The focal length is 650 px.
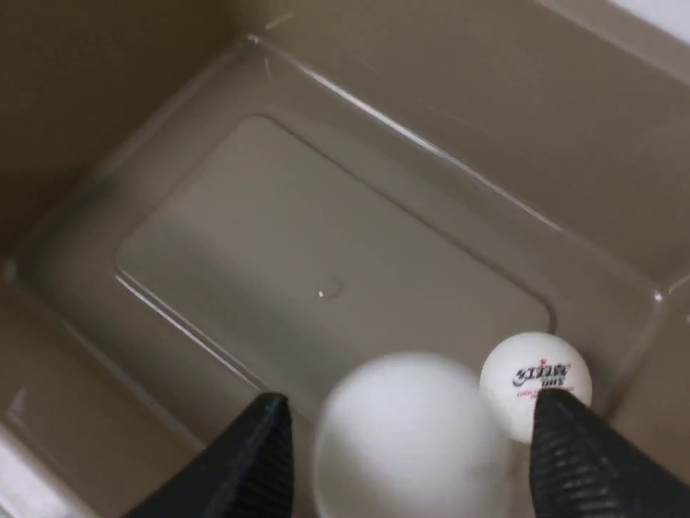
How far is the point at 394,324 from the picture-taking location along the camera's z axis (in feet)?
0.88

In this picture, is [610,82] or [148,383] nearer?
[610,82]

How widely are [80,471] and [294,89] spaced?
20.4 centimetres

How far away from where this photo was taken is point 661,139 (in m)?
0.23

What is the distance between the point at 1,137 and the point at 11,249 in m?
0.05

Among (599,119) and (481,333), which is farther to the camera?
(481,333)

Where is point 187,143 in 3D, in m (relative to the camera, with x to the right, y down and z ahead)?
(-0.073, -0.054, 0.312)

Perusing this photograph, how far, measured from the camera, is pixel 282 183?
11.80 inches

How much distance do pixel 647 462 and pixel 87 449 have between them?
6.30 inches

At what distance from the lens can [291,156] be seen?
0.30 meters

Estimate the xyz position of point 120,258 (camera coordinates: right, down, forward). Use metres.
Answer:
(-0.096, 0.000, 0.289)

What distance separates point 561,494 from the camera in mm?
99

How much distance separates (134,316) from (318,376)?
0.267ft

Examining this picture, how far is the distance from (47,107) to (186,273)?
8.7 cm

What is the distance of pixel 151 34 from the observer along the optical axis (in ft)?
0.98

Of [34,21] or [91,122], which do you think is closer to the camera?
[34,21]

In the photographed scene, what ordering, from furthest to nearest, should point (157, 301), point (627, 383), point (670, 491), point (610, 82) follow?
point (157, 301) > point (627, 383) > point (610, 82) > point (670, 491)

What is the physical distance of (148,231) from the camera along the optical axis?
0.965 feet

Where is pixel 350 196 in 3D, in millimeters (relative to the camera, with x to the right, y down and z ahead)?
(2, -28, 294)

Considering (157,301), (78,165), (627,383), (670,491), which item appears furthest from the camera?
(78,165)

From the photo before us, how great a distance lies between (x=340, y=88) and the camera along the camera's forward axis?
319mm

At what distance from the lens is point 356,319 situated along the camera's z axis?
270 millimetres

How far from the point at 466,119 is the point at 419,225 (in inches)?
2.04
